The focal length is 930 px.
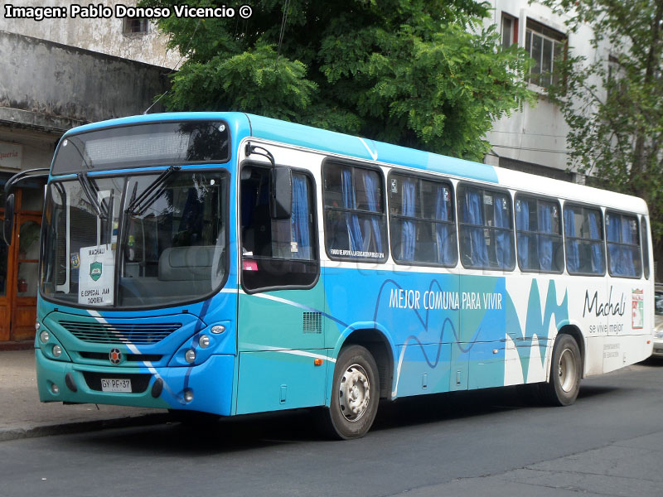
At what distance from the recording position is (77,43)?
2503 cm

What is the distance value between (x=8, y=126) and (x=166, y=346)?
27.9ft

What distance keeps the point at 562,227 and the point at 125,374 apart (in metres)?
7.21

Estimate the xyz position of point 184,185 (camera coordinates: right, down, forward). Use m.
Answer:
(-1.28, -0.55, 8.09)

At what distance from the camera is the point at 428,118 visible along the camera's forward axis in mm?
14547

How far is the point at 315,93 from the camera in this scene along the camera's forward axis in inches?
605

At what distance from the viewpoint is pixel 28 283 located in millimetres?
16703

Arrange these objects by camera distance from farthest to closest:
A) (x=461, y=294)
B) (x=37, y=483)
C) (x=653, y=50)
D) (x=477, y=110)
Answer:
(x=653, y=50) > (x=477, y=110) > (x=461, y=294) > (x=37, y=483)

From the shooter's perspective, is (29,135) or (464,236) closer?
(464,236)

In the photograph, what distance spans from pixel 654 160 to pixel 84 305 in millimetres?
16980

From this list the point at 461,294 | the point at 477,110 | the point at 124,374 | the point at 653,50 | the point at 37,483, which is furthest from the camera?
the point at 653,50

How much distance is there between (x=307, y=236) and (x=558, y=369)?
5621 mm

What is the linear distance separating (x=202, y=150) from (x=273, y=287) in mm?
1353

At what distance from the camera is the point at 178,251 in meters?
7.95

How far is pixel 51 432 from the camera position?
9219mm

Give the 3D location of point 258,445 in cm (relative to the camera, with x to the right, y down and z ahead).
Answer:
(-70, 189, 893)

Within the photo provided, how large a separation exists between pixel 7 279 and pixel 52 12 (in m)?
10.1

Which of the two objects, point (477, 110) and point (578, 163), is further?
point (578, 163)

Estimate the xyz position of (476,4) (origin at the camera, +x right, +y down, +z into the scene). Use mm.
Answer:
(2539, -4285, 16312)

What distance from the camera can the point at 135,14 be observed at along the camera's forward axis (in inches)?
761

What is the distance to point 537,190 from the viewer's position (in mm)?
12516

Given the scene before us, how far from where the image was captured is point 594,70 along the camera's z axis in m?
22.8

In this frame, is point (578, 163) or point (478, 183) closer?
point (478, 183)
